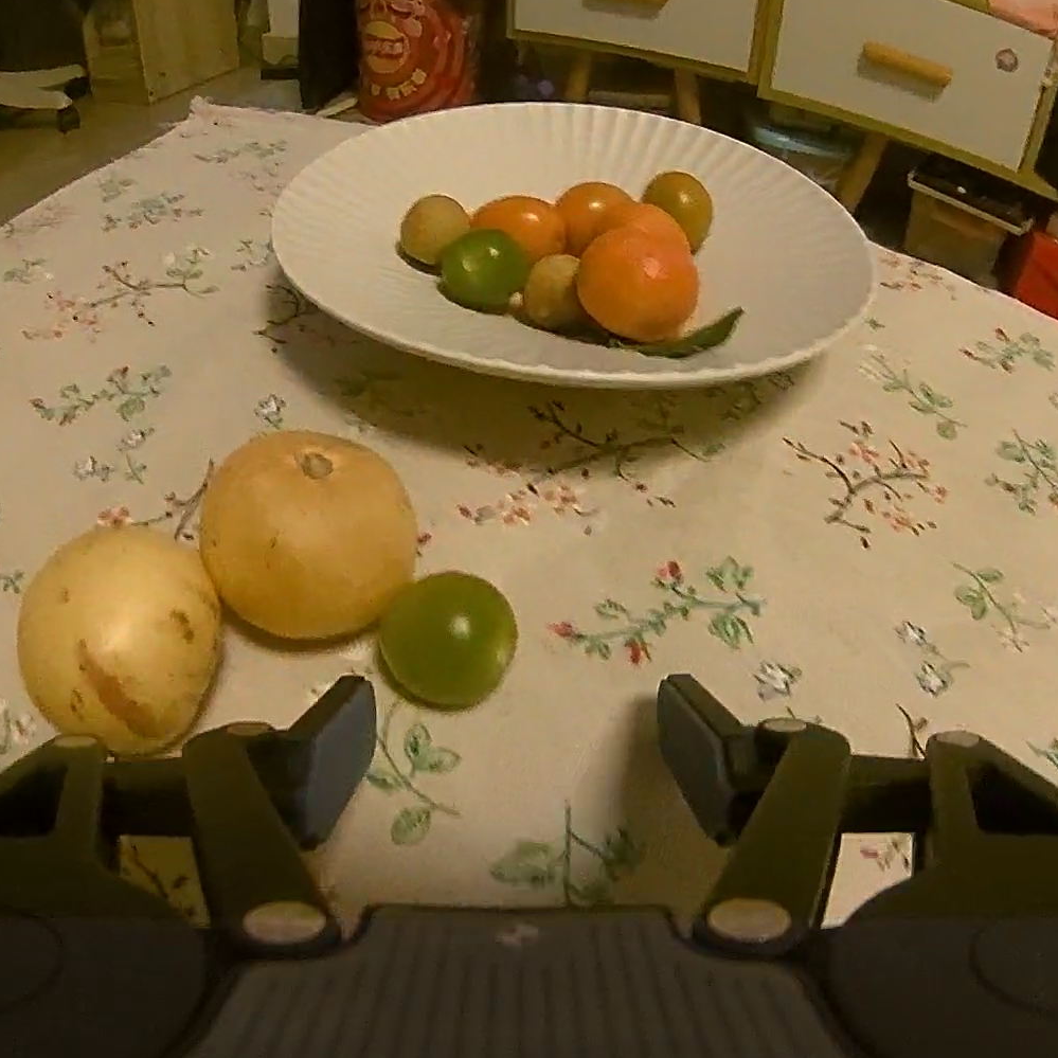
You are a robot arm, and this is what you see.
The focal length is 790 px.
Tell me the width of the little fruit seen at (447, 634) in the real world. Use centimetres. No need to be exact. Best guess: 3 cm.
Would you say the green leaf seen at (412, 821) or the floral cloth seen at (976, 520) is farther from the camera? The floral cloth.
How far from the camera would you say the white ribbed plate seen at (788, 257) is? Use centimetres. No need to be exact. It's 27 cm away.
